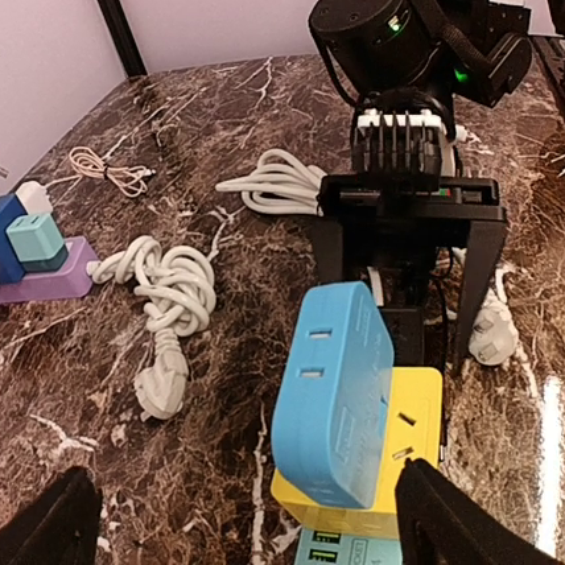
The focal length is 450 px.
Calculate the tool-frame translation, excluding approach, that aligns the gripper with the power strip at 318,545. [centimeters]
It's 3.3 centimeters right and 10.5 centimeters down.
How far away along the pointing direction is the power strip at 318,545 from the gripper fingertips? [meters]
Close to 0.041 meters.
